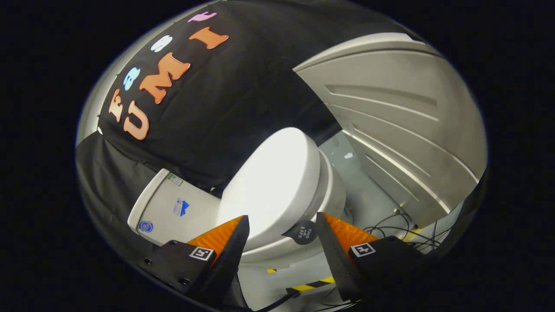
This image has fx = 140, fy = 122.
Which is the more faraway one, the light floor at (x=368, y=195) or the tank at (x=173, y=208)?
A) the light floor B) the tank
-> A
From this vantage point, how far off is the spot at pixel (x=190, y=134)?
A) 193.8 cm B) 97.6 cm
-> B
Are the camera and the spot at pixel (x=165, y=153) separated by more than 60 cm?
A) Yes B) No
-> A
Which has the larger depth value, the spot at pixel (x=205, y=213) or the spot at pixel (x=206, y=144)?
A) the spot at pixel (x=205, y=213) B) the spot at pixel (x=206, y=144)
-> B
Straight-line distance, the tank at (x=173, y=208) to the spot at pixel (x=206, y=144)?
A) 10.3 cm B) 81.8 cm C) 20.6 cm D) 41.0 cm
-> B
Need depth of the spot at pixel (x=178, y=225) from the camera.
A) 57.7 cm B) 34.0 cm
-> B
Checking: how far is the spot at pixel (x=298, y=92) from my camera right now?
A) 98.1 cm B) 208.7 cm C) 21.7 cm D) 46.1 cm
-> A
